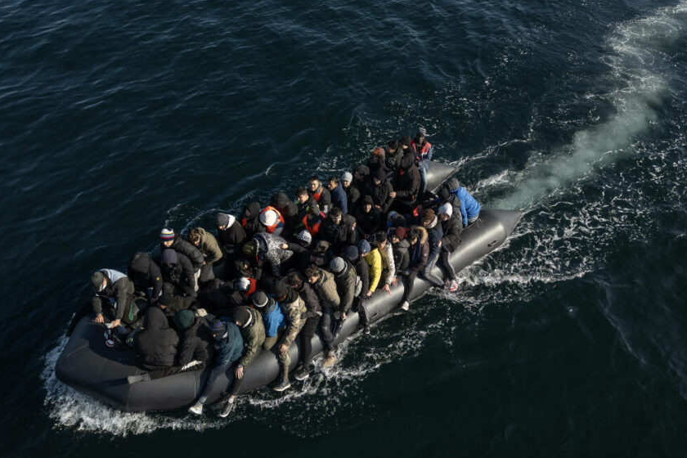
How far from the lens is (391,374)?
1203cm

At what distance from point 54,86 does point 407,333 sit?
1859 cm

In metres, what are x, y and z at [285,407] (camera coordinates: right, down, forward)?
(-1.37, 4.28, 11.60)

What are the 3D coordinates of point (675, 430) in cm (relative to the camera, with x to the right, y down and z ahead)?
(759, 460, 1052)

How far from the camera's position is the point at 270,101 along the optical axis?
19.9 meters

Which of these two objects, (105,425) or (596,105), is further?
(596,105)

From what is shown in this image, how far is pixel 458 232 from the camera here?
12.6 m

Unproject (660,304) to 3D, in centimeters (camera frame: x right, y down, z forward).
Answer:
(887, 212, 1279)

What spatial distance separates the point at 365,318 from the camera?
40.0 ft

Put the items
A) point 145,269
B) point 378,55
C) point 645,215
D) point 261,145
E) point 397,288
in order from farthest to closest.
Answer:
point 378,55 → point 261,145 → point 645,215 → point 397,288 → point 145,269

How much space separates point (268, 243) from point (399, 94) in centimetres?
1143

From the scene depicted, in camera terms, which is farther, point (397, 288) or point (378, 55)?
point (378, 55)

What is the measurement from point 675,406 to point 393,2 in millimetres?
22732

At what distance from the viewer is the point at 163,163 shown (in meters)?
17.9

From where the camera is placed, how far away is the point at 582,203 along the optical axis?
15578mm

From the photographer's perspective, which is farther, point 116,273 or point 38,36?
point 38,36

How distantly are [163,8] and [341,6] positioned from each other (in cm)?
940

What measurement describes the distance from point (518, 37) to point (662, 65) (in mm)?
6630

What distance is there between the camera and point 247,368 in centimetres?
1121

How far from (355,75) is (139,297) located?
45.2 ft

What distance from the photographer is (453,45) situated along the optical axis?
73.4ft

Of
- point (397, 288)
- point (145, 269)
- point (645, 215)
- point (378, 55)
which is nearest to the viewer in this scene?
point (145, 269)

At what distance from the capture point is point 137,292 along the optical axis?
459 inches
